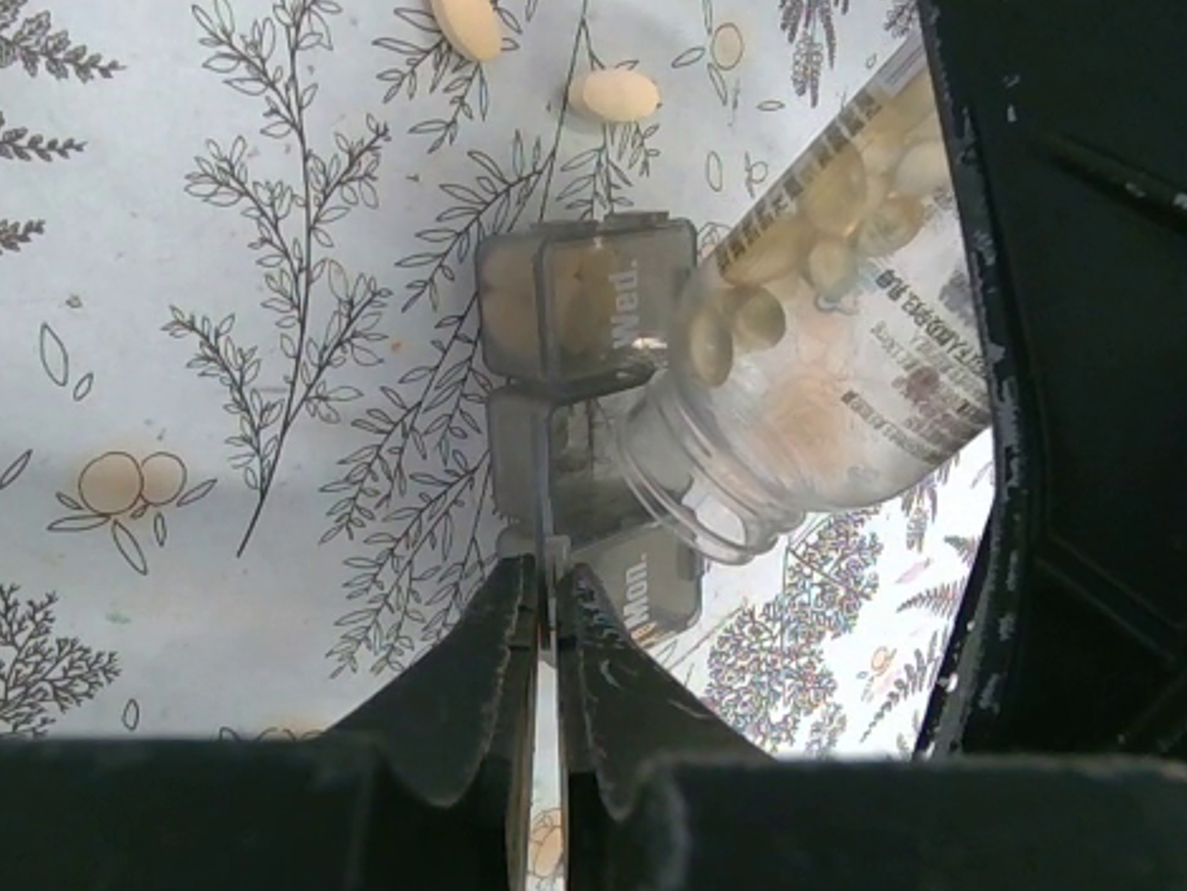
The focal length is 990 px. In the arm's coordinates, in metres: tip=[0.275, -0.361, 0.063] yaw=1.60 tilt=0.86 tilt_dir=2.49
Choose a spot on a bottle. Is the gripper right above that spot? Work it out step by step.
Bottle: at (819, 384)
Going straight down, the gripper lands at: (394, 509)
Error right in the picture ≈ 0.035 m
Error up in the picture ≈ 0.031 m
Picture right, in the arm's axes = (cos(yaw), sin(yaw)) = (cos(1.60), sin(1.60)) = (-0.029, 1.000)
Picture up, in the arm's axes = (-sin(yaw), cos(yaw)) = (-1.000, -0.029)
Move = error right × picture right + error up × picture up = 0.035 × (-0.029, 1.000) + 0.031 × (-1.000, -0.029) = (-0.032, 0.034) m
New position = tip + move = (0.275, -0.361) + (-0.032, 0.034) = (0.243, -0.327) m
Distance to move = √((-0.032)² + 0.034²) = 0.047 m
Lined up (within 0.02 m)? 0.047 ≥ 0.02, so no
